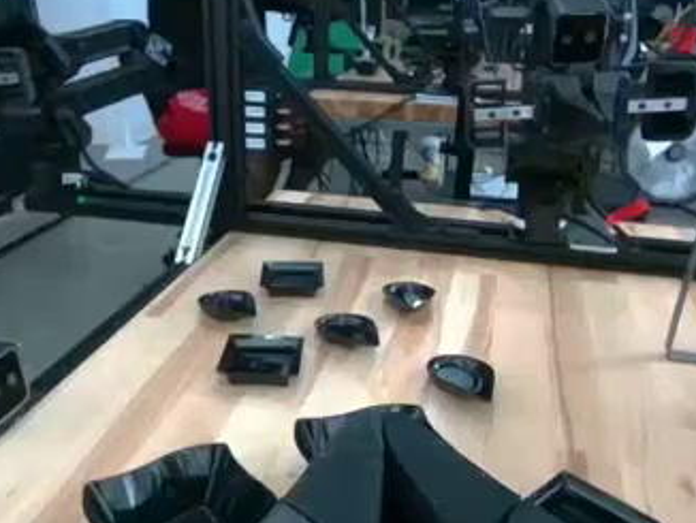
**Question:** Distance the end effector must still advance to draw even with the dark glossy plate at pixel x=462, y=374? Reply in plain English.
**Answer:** The dark glossy plate at pixel x=462, y=374: 39.2 cm.

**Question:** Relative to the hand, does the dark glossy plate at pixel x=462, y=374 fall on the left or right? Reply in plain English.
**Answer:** Easy: right.

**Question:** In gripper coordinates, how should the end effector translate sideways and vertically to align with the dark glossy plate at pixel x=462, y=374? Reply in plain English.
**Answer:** You'd move 9.2 cm to the right and 16.0 cm down.

